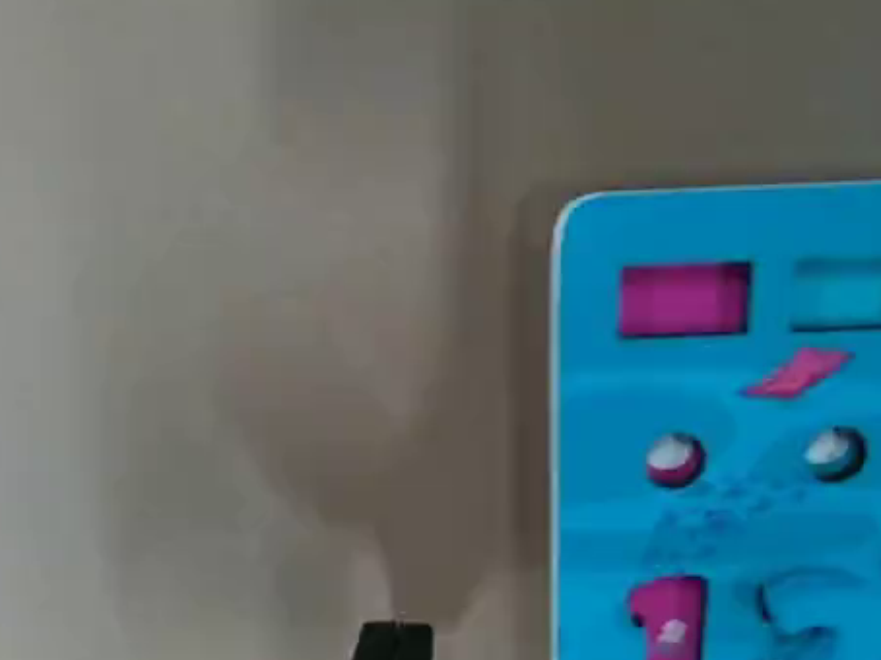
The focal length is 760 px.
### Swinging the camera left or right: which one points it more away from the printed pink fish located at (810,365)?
left

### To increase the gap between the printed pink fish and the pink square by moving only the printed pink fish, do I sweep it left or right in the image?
right

